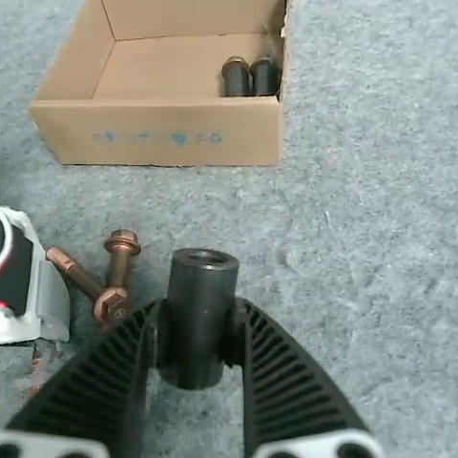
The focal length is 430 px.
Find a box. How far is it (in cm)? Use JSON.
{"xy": [160, 134], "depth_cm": 25.8}
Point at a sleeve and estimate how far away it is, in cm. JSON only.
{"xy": [202, 277], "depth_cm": 10.6}
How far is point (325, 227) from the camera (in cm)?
23.9
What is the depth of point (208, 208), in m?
0.26
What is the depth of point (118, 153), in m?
0.28
